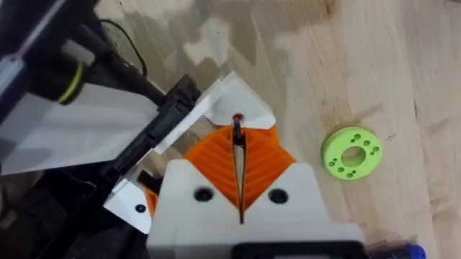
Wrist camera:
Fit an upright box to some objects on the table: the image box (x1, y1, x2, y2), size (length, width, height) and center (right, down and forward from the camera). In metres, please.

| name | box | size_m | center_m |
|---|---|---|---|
| lime green plastic ring | [322, 127, 382, 181] | [0.088, 0.083, 0.021] | [0.185, 0.034, 0.410] |

